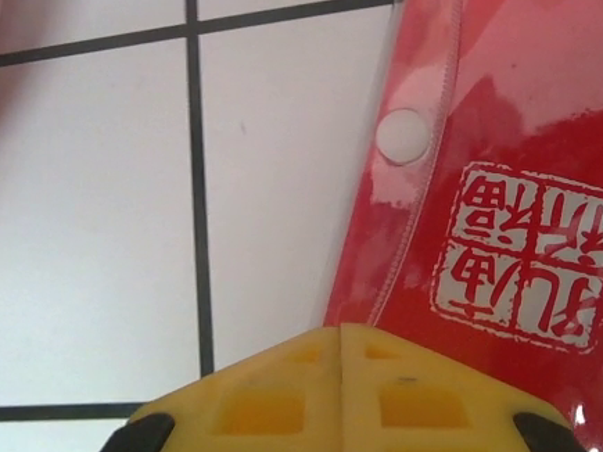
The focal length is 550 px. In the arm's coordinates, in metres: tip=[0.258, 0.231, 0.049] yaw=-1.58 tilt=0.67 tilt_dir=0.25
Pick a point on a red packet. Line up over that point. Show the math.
Red packet: pixel (552, 94)
Where the gripper would land: (372, 328)
Gap right in the image ≈ 0.045 m
Gap up in the image ≈ 0.053 m
Image right, in the arm's axes = (cos(yaw), sin(yaw)) = (cos(-1.58), sin(-1.58)) = (-0.009, -1.000)
Image up, in the arm's axes = (-sin(yaw), cos(yaw)) = (1.000, -0.009)
Move = gap right × image right + gap up × image up = 0.045 × (-0.009, -1.000) + 0.053 × (1.000, -0.009) = (0.053, -0.045) m
Target = tip + move = (0.258, 0.231) + (0.053, -0.045) = (0.311, 0.186) m
Distance to move = √(0.053² + (-0.045)²) = 0.070 m
Lined up to begin with (within 0.02 m)? 0.070 ≥ 0.02, so no
